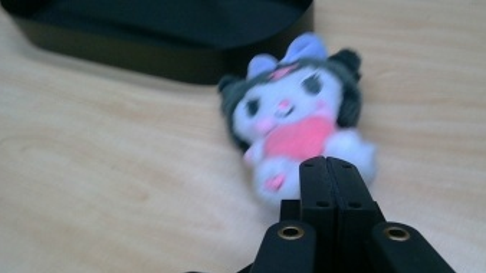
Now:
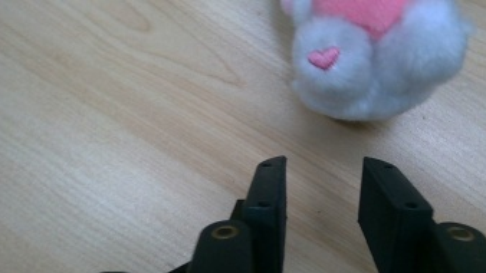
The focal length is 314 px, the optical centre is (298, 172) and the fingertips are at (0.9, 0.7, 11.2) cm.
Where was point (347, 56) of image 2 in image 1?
[289, 178]
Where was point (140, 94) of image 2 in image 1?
[133, 249]
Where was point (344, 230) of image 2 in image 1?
out of view
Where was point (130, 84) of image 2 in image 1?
[125, 243]
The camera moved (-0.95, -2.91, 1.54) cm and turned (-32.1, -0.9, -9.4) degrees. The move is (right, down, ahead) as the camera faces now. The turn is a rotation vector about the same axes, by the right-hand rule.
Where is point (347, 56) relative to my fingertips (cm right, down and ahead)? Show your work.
Match in image 1: (289, 178)
Lens distortion: small
With the camera's turn undone = (289, 178) rotated by (32.1, 0.9, 9.4) degrees = (308, -17)
Parallax in y = -17 - 56 = -73 px
Pixels from centre = -17 - 172 = -189 px
Depth = (focal length × move down - pixels from centre × move ahead) / parallax = (314 × (-2.91) - (-189) × 1.54) / (-73) = (-913.74 - (-291.06)) / (-73) = -622.68 / (-73) = 8.5 cm
Right of the camera = (x - centre x) × depth / focal length = (347 - 298) × 8.5 / 314 = 1.3 cm
Down from the camera = (y - centre y) × depth / focal length = (56 - 172) × 8.5 / 314 = -3.1 cm
Offset = (right, down, depth) - fingertips = (1.3, -3.1, 8.5) - (0.9, 0.7, 11.2) = (0.4, -3.8, -2.7) cm
If I closed now, would that point be between the fingertips? no
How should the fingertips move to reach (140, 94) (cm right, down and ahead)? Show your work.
Match in image 1: (133, 249)
Lens distortion: small
With the camera's turn undone = (133, 249) rotated by (32.1, 0.9, 9.4) degrees = (136, 39)
Parallax in y = 39 - 94 = -55 px
Pixels from centre = 39 - 172 = -133 px
Depth = (focal length × move down - pixels from centre × move ahead) / parallax = (314 × (-2.91) - (-133) × 1.54) / (-55) = (-913.74 - (-204.82)) / (-55) = -708.92 / (-55) = 12.9 cm
Right of the camera = (x - centre x) × depth / focal length = (140 - 298) × 12.9 / 314 = -6.5 cm
Down from the camera = (y - centre y) × depth / focal length = (94 - 172) × 12.9 / 314 = -3.2 cm
Offset = (right, down, depth) - fingertips = (-6.5, -3.2, 12.9) - (0.9, 0.7, 11.2) = (-7.4, -3.9, 1.7) cm
If I closed now, would that point be between the fingertips? no
